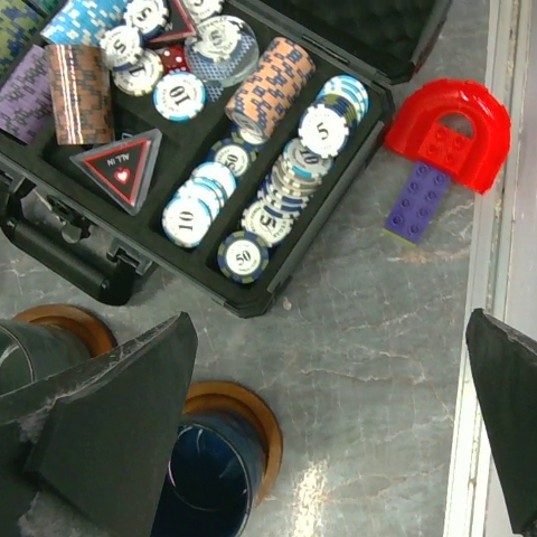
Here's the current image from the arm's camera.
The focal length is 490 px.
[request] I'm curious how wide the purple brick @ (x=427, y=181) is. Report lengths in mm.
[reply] 32mm
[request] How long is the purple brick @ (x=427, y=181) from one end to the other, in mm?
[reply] 63mm
